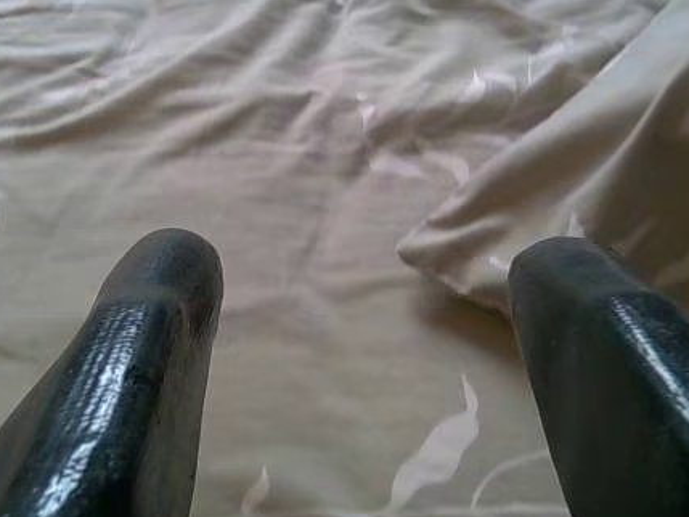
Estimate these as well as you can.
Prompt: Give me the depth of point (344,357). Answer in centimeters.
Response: Roughly 34.0 centimeters.

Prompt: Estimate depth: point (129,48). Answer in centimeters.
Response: 45.0 centimeters or so.

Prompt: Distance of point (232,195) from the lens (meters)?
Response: 0.388 meters, roughly.

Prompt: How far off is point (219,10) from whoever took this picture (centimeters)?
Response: That's 47.0 centimeters.

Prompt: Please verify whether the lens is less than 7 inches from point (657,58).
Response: no

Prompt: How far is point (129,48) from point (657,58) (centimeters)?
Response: That's roughly 34.0 centimeters.

